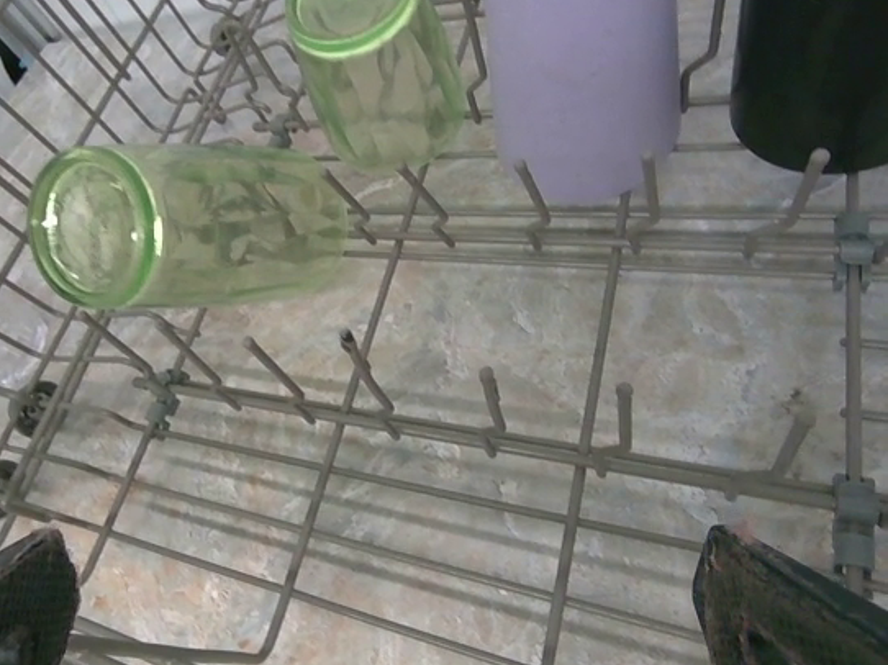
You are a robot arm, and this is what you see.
Which way must you shift to be aligned with the black mug: left or right?
Relative to the gripper, the black mug is on the right.
The dish rack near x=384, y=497 within 50 centimetres of the fingers' ends? (yes/no)
Yes.
how far do I still have to push forward to be even with the black mug
Only counting the approach direction, the black mug is forward of the fingertip plane by 18 centimetres.
Seen from my wrist camera, is the black mug above or below my line, and how far?
From the hand camera's perspective, the black mug is offset from the gripper centerline by 5 centimetres up.
